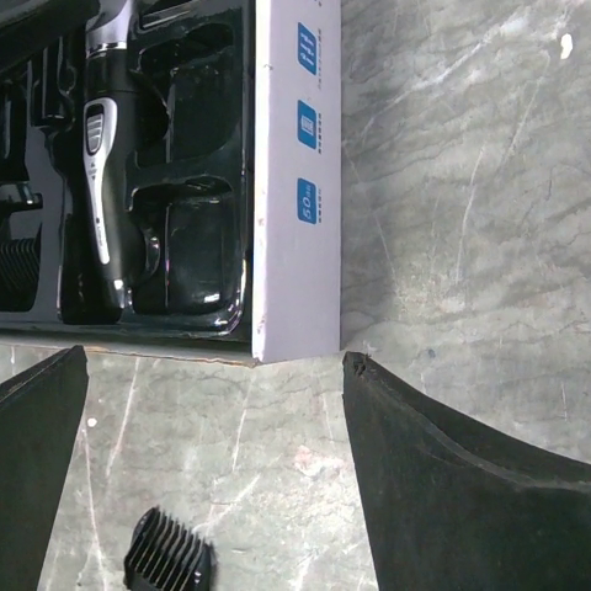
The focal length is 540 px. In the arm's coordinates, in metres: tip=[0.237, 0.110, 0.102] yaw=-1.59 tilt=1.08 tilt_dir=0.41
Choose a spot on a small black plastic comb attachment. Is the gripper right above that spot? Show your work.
Small black plastic comb attachment: at (169, 563)
Spot straight below the gripper: (278, 355)
Error right in the picture ≈ -0.100 m
Error up in the picture ≈ -0.112 m
Picture right, in the arm's axes = (cos(yaw), sin(yaw)) = (cos(-1.59), sin(-1.59)) = (-0.019, -1.000)
Picture up, in the arm's axes = (-sin(yaw), cos(yaw)) = (1.000, -0.019)
Move = error right × picture right + error up × picture up = -0.100 × (-0.019, -1.000) + (-0.112) × (1.000, -0.019) = (-0.110, 0.102) m
Goal = tip + move = (0.237, 0.110) + (-0.110, 0.102) = (0.127, 0.212) m
Length of the move = √((-0.110)² + 0.102²) = 0.150 m
Lined up (within 0.02 m)? 0.150 ≥ 0.02, so no
